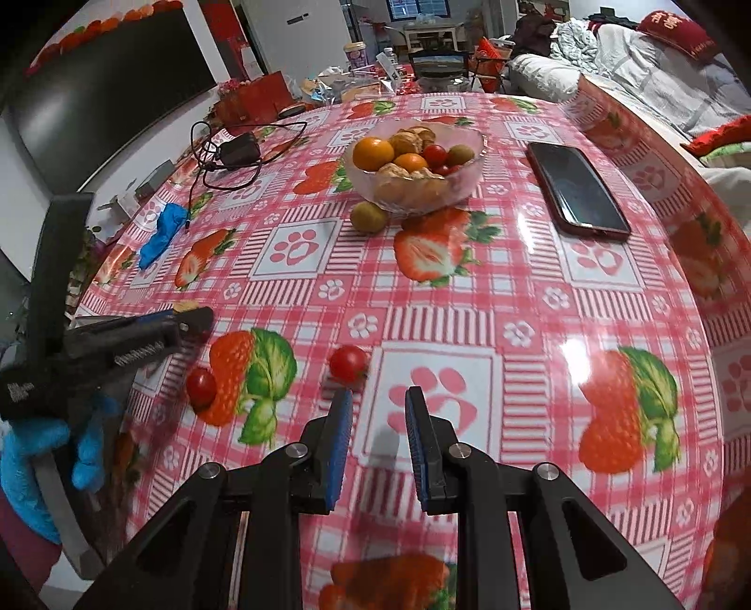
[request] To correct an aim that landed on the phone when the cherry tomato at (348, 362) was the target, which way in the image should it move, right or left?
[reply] left
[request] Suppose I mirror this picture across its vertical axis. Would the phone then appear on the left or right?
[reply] left
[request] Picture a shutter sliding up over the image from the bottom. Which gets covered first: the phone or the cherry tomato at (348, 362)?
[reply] the cherry tomato
